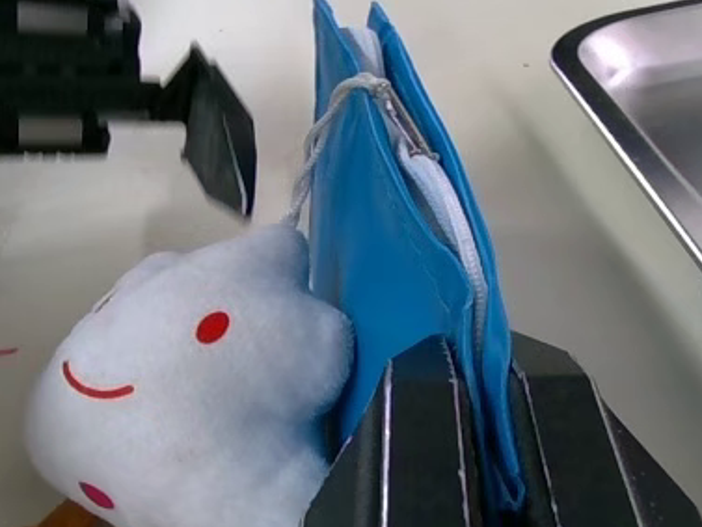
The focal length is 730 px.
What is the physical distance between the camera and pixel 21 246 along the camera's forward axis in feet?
0.969

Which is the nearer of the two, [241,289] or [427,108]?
[427,108]

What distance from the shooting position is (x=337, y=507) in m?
0.064

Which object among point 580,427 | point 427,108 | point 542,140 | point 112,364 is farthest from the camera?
point 542,140

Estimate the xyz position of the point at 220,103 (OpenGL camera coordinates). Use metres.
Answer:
(-0.041, 0.051, -0.239)

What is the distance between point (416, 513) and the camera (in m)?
0.061

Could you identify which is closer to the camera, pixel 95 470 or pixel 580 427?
pixel 580 427

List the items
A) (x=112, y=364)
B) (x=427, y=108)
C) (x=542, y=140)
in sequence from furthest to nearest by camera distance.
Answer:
(x=542, y=140)
(x=112, y=364)
(x=427, y=108)

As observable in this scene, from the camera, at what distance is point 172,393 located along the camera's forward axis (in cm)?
14.9

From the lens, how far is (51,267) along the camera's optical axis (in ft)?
0.904

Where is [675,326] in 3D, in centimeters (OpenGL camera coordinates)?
(8.6, -1.7, -18.8)

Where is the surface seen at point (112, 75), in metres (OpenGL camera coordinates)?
(-0.071, 0.056, -0.225)

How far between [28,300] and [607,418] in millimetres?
235

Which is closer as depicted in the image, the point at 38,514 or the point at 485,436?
the point at 485,436

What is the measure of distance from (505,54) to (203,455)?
278mm

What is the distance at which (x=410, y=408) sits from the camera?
7.1 cm

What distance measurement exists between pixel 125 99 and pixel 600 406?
0.194 metres

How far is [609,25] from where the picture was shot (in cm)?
30.7

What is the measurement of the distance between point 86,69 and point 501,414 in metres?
0.189

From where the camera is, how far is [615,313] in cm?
19.7

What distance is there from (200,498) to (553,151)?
0.190 m

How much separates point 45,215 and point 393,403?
0.277 metres

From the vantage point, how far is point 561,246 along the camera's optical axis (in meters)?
0.227
